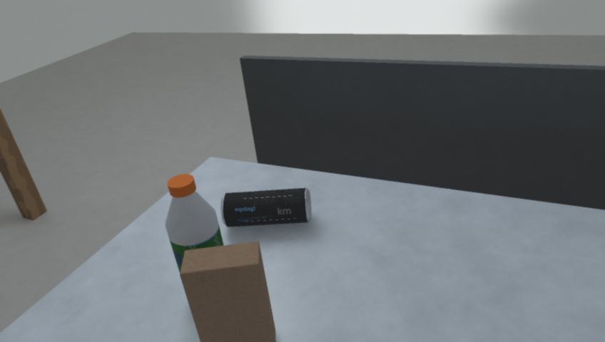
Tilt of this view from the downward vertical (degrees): 60
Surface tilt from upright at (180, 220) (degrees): 27
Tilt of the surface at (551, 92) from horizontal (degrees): 90
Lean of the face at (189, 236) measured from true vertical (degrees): 2
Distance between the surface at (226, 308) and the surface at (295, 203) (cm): 24.5
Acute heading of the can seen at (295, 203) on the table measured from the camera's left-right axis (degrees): 2
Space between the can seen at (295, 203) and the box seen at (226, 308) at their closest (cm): 18.9
